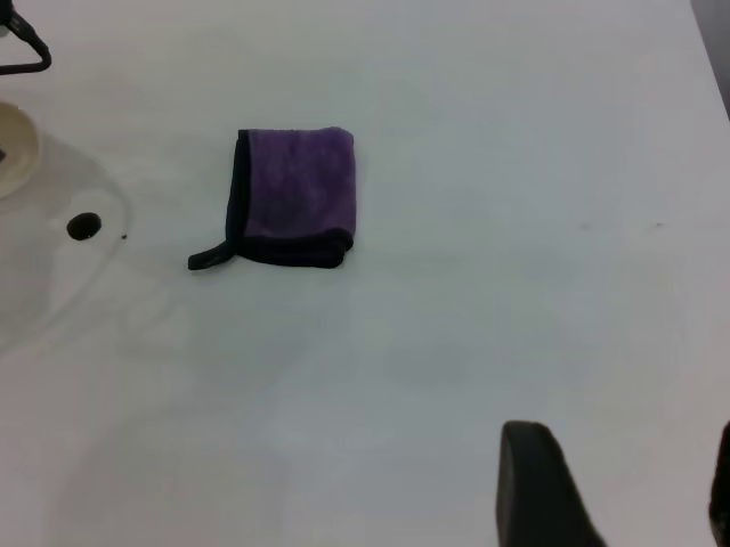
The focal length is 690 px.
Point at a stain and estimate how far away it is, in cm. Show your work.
Position in the image: (84, 225)
Opposite edges: (69, 234), (99, 218)
Span in pixels = sqrt((99 - 69)**2 + (234 - 218)**2) = 34 px
True span ~ 2.7 cm
Depth = focal length * true span / span in pixels = 690 * 2.7 / 34 = 54.8 cm
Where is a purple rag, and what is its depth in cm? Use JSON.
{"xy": [290, 217], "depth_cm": 56.1}
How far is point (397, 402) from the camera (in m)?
0.49
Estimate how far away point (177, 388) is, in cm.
50.0
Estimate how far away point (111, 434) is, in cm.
48.3
